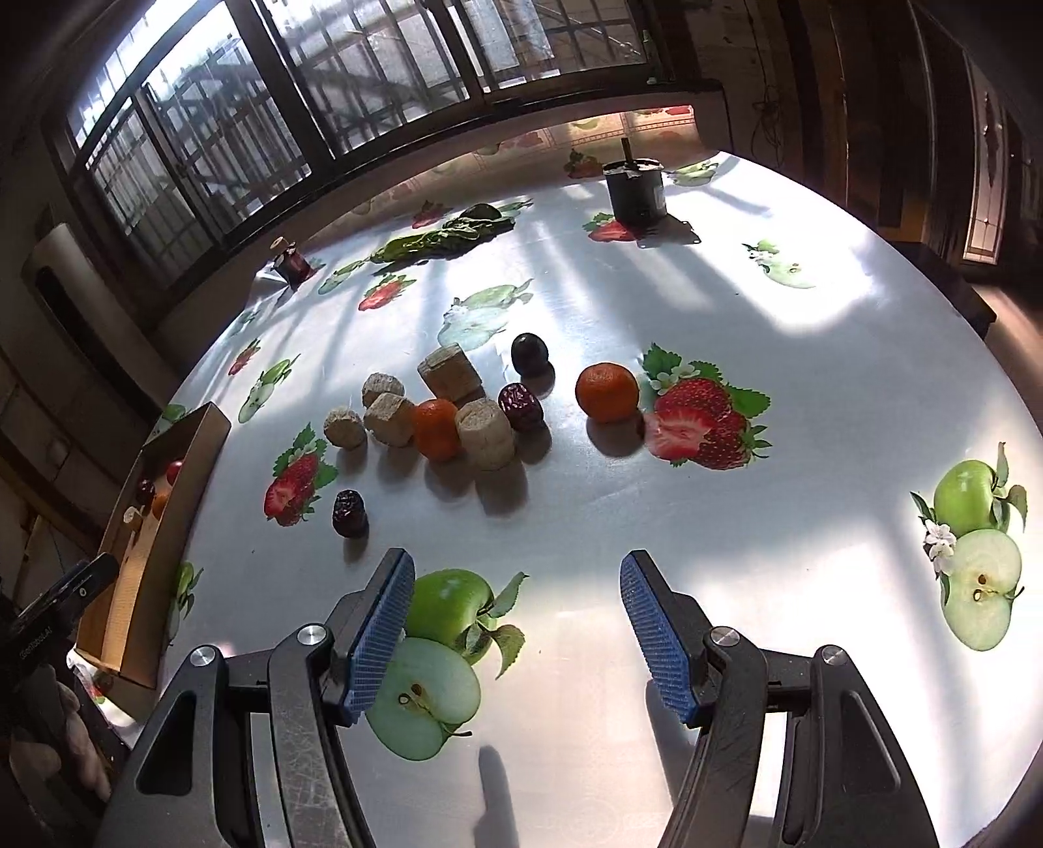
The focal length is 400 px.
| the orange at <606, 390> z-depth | 0.187 meters |
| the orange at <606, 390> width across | 0.031 meters |
